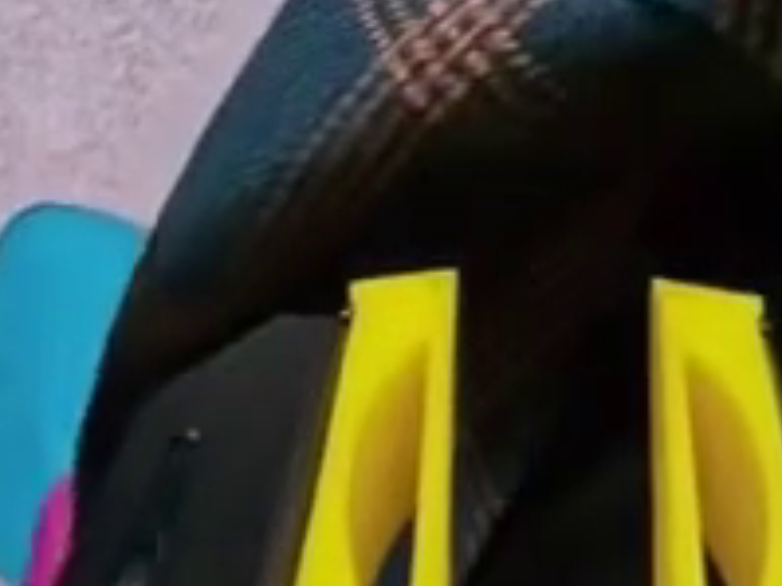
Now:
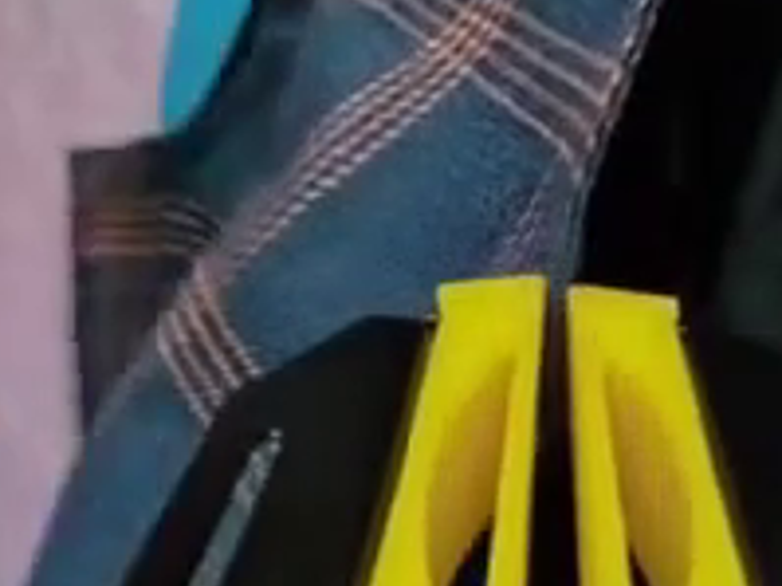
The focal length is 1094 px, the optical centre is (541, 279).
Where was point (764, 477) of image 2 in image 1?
moved
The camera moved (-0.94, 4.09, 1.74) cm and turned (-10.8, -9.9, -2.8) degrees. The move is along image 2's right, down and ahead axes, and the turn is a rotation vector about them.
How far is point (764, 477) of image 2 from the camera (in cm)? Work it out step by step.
Match in image 1: it moved, so can't triangulate
Depth ≈ 8.9 cm
